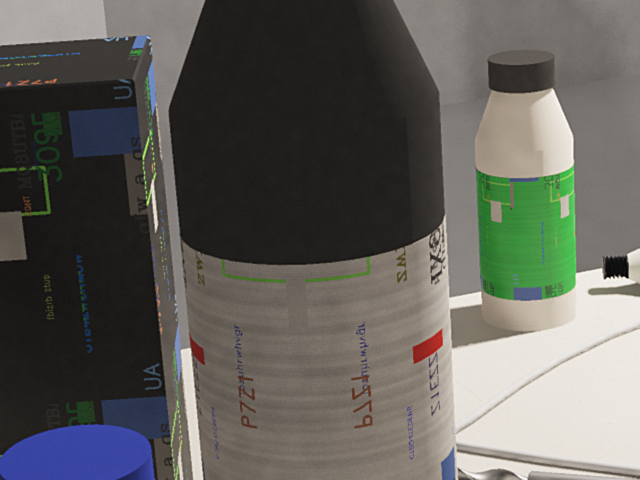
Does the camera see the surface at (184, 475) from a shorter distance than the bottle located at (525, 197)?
yes
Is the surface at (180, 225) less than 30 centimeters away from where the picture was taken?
no
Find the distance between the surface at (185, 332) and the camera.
281 centimeters
